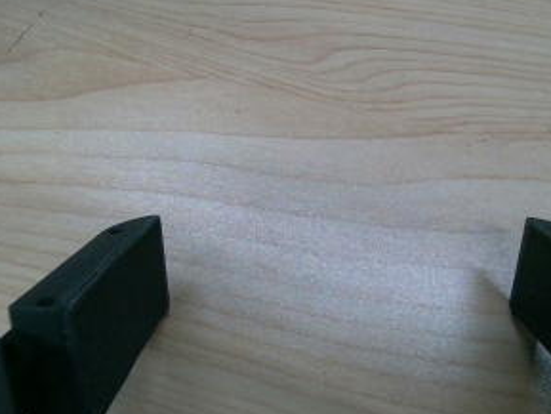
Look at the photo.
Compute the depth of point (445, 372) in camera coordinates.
12.1 cm
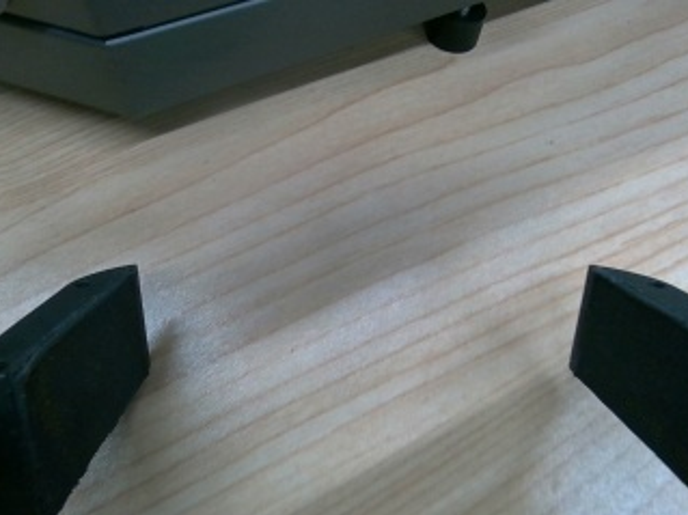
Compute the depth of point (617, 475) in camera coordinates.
12.9 cm
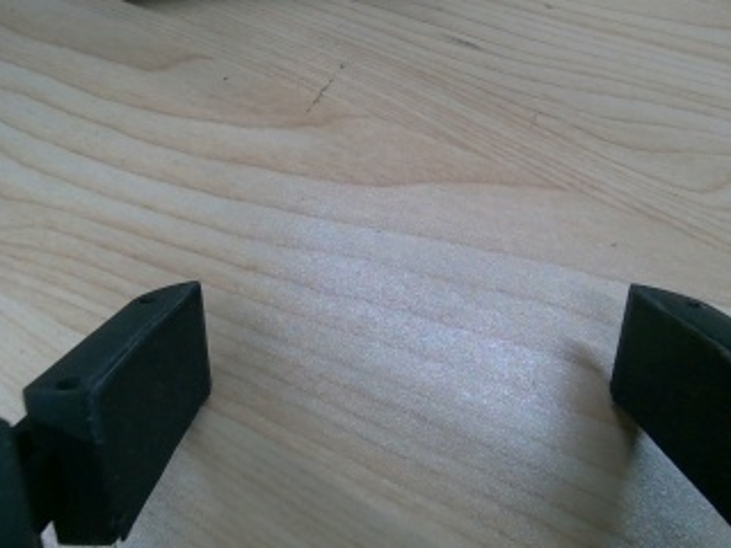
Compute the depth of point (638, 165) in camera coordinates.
13.8 cm
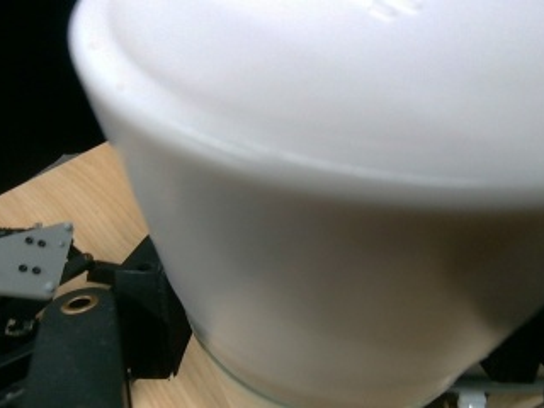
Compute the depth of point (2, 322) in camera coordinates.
24.3 cm
